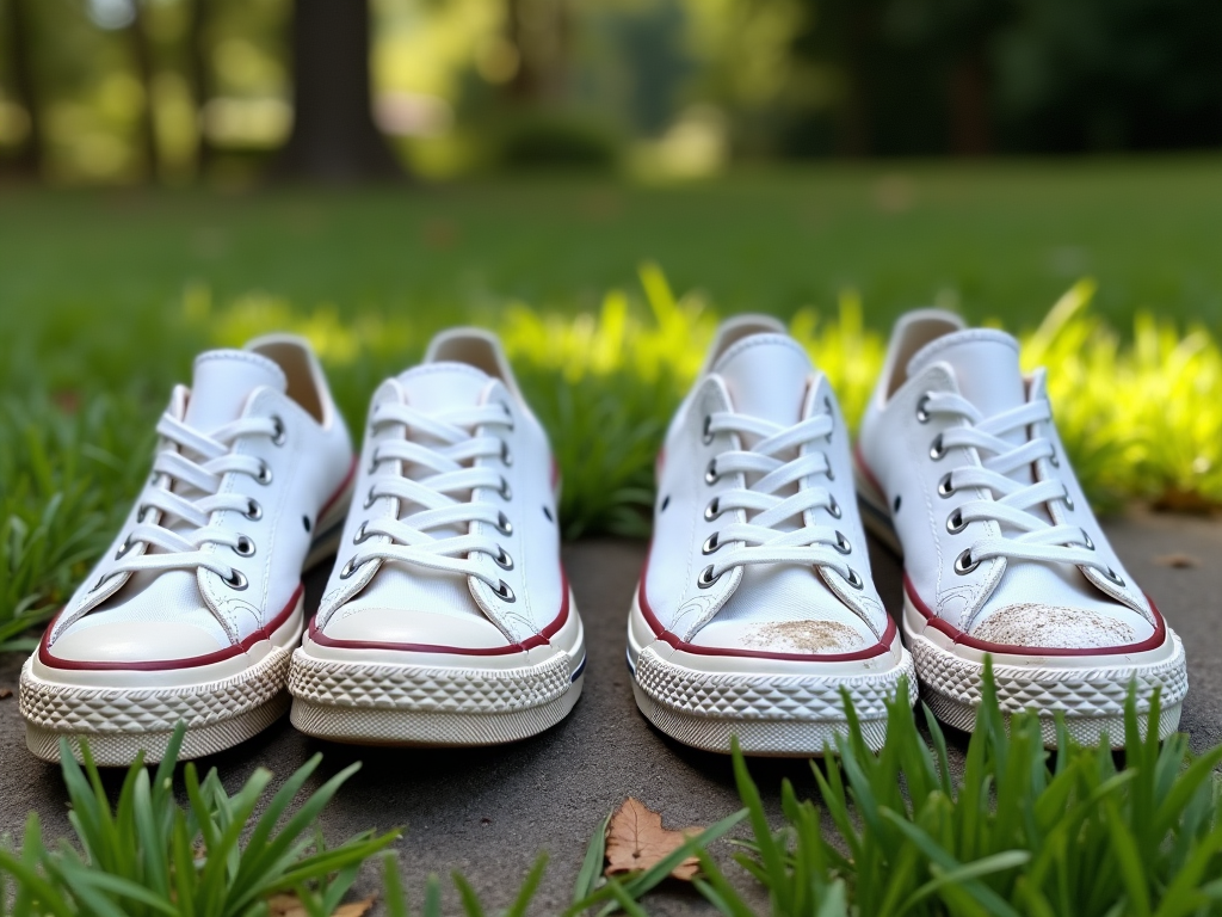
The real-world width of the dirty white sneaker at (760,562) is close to 0.087 m.
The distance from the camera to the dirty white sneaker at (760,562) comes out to 0.551 m.
